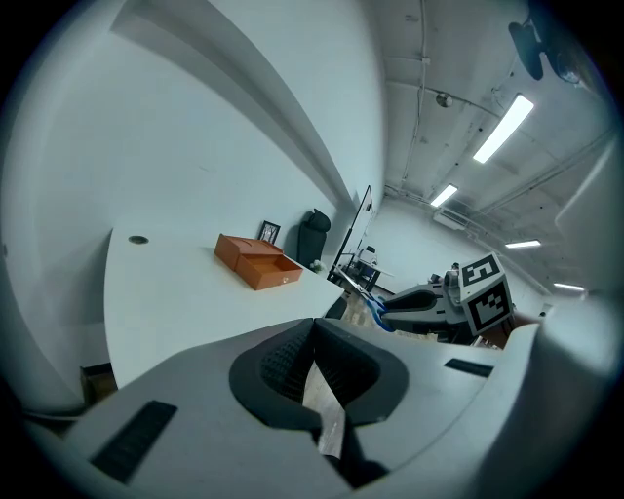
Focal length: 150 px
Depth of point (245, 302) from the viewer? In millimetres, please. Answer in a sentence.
The camera is separated from point (245, 302) by 355 millimetres.

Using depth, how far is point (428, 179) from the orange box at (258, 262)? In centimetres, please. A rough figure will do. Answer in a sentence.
Measured point to point, point (428, 179) and the orange box at (258, 262) are 470 centimetres apart.

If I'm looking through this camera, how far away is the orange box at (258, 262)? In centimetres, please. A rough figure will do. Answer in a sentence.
Measured from the camera, the orange box at (258, 262) is 60 centimetres away.

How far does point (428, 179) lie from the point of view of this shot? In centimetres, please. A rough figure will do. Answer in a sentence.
Point (428, 179) lies at roughly 320 centimetres from the camera.

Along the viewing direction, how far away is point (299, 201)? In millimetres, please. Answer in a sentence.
Seen from the camera, point (299, 201) lies at a depth of 1191 millimetres.

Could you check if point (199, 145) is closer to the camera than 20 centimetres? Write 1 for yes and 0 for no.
0

